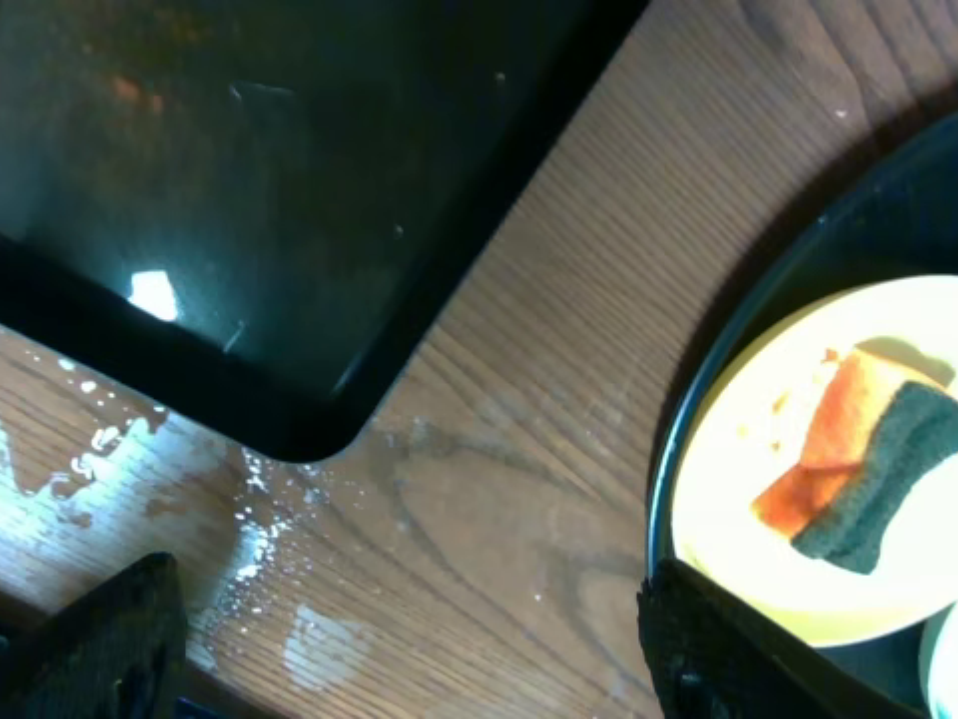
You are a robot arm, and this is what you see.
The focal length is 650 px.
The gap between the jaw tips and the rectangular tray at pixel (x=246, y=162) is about 180 millimetres.
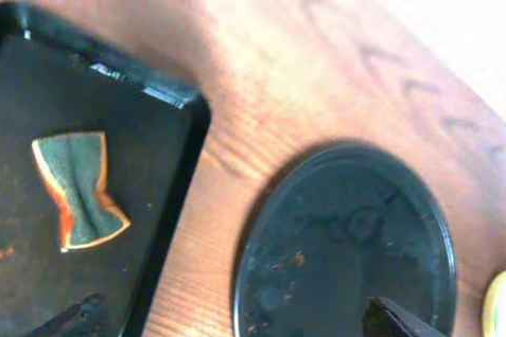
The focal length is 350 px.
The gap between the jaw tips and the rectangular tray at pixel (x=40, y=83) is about 286 millimetres.
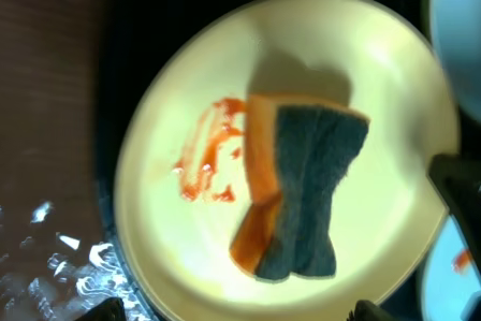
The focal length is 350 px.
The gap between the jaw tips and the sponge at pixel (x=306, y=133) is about 86 millimetres.
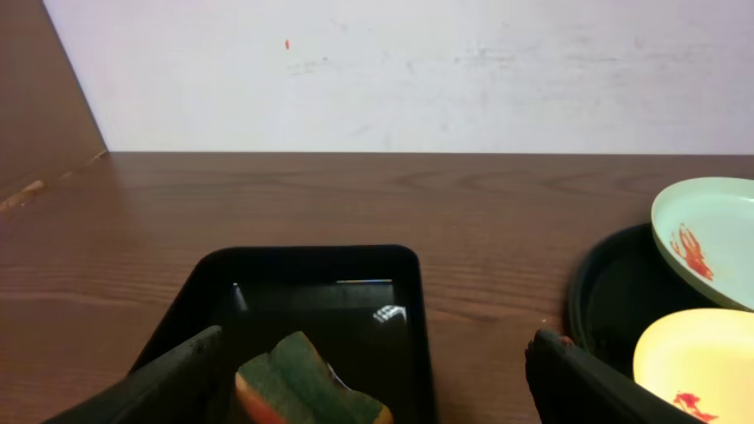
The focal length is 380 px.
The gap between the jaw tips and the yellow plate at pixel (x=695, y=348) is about 290 millimetres.
